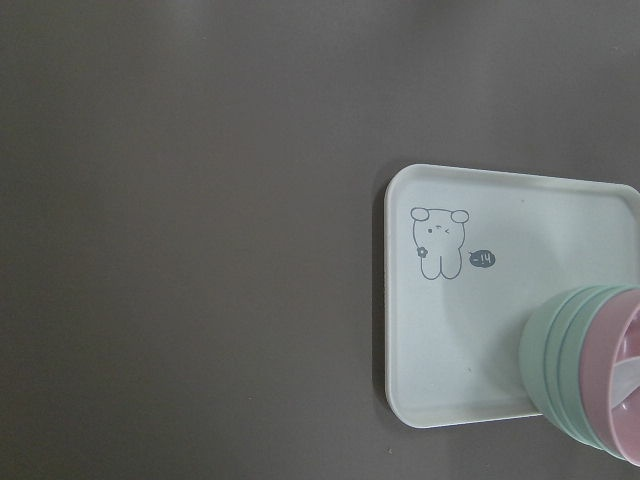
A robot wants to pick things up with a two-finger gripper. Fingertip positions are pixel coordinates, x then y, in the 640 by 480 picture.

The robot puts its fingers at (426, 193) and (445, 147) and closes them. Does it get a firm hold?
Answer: Yes

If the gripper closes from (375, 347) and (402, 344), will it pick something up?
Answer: No

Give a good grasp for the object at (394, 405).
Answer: [[370, 291], [397, 292]]

